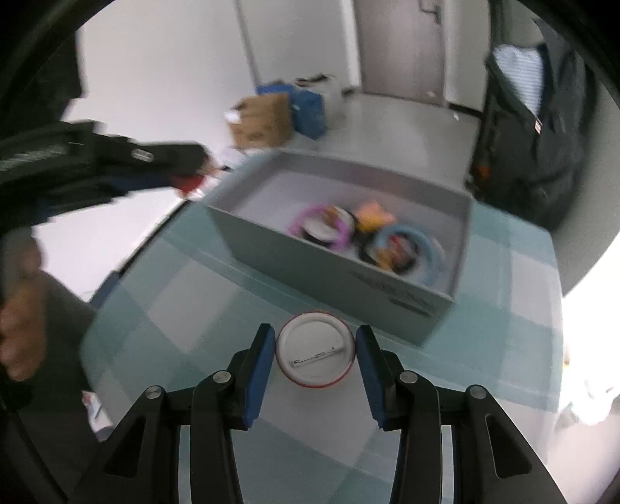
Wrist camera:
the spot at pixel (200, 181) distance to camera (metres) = 0.121
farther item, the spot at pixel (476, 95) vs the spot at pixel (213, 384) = spot at pixel (476, 95)
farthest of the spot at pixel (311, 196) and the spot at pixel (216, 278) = spot at pixel (311, 196)
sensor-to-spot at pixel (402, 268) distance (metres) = 0.179
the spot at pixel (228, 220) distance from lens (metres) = 0.162
